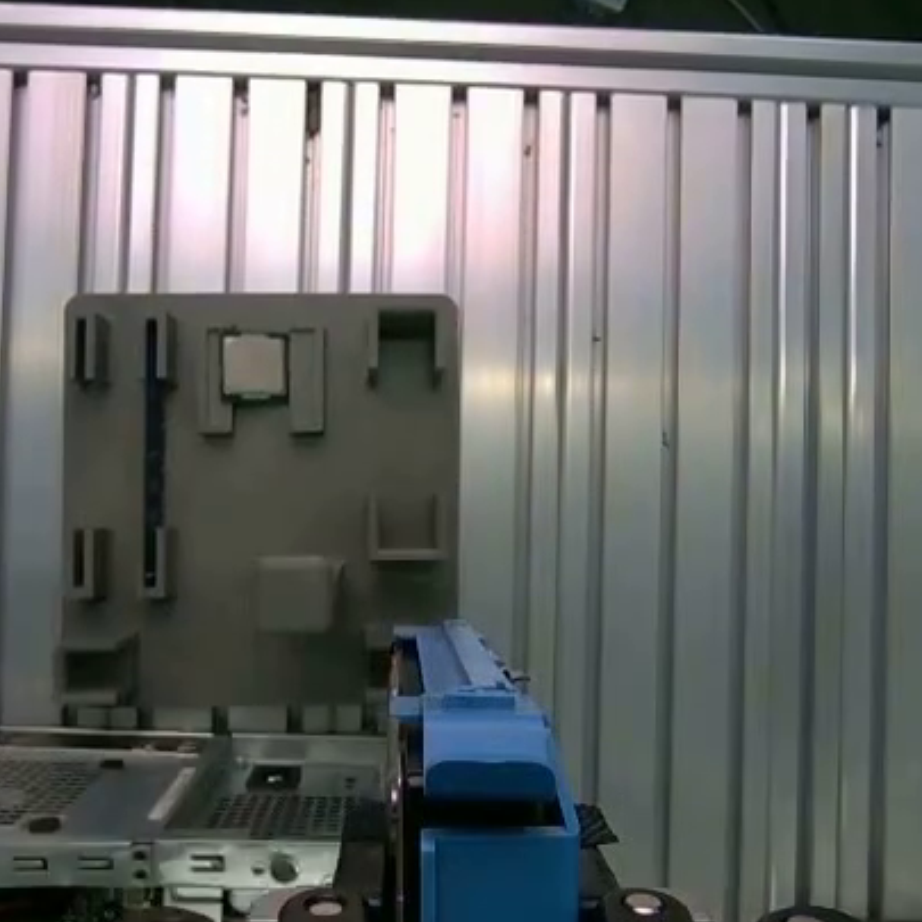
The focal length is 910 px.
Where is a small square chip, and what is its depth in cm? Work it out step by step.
Pixel: (258, 367)
Edge pixels: (254, 333), (254, 401)
Apparent size = 401 - 333 = 68 px
True size ≈ 3.6 cm
Depth = focal length · true size / apparent size = 910 · 3.6 / 68 = 48.2 cm
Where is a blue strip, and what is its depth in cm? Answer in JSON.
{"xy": [483, 843], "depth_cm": 11.8}
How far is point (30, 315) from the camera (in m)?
0.484
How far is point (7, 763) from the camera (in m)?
0.397
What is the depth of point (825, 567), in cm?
49.5
